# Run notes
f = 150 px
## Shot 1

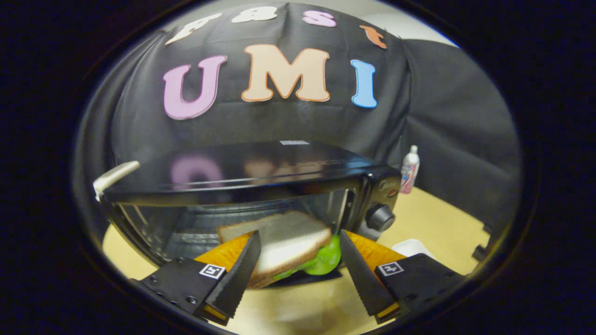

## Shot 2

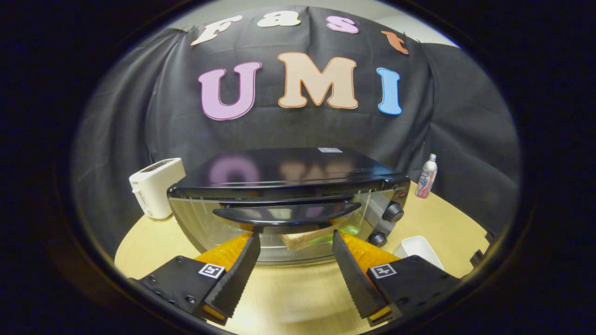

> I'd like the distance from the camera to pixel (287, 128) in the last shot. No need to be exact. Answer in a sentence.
Along the camera's viewing axis, pixel (287, 128) in the last shot is 58 cm out.
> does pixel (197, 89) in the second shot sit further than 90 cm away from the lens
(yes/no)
no
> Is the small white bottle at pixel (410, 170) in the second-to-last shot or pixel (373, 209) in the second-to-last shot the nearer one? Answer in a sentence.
Depth-wise, of the small white bottle at pixel (410, 170) in the second-to-last shot and pixel (373, 209) in the second-to-last shot, the nearer is pixel (373, 209) in the second-to-last shot.
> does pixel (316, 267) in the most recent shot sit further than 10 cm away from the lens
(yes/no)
yes
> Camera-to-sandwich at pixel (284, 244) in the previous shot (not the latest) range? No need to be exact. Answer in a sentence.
The depth at the sandwich at pixel (284, 244) in the previous shot (not the latest) is 14 cm.
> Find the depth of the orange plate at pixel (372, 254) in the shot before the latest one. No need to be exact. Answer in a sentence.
From the lens, the orange plate at pixel (372, 254) in the shot before the latest one is about 9 cm away.
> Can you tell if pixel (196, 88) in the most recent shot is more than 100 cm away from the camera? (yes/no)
no
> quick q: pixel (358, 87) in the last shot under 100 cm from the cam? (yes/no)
yes
